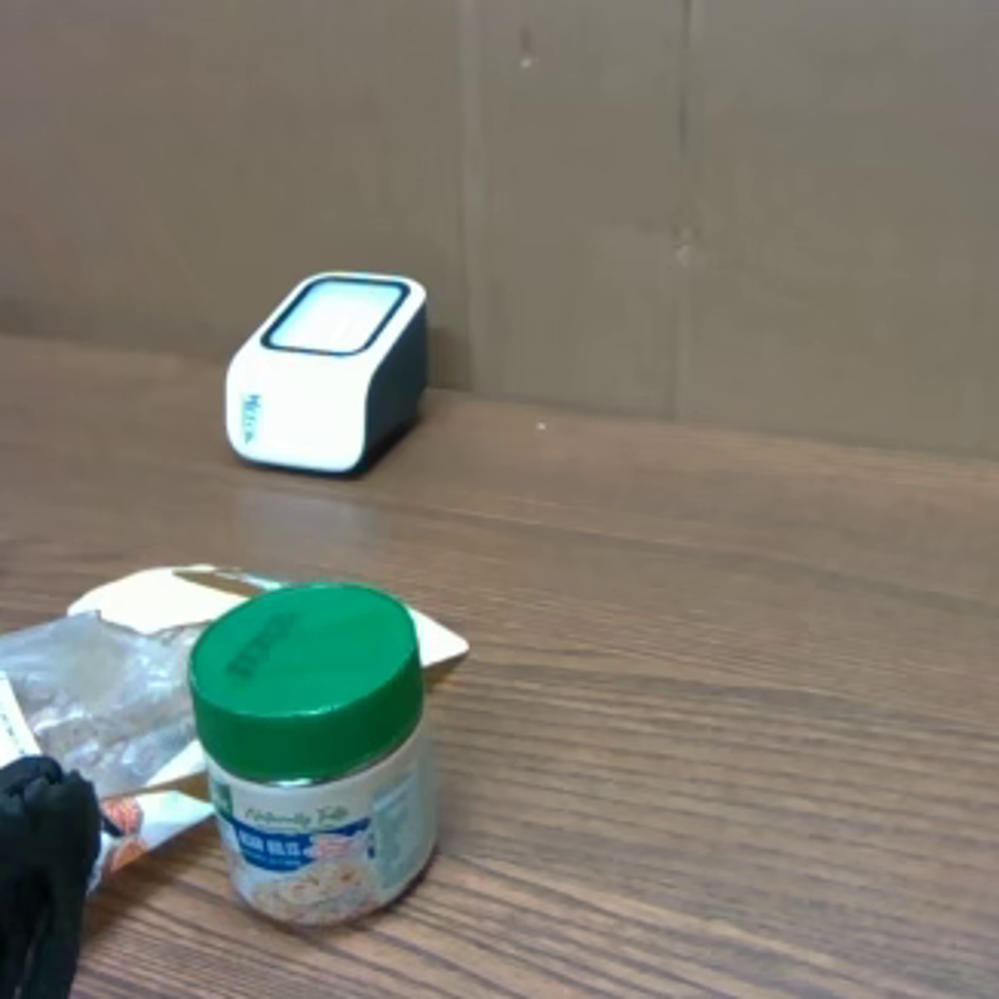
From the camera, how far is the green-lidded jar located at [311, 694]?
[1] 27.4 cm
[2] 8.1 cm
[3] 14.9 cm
1

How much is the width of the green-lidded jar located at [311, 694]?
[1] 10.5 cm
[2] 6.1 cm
2

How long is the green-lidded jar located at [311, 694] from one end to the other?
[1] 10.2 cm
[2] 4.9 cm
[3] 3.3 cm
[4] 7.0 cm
1

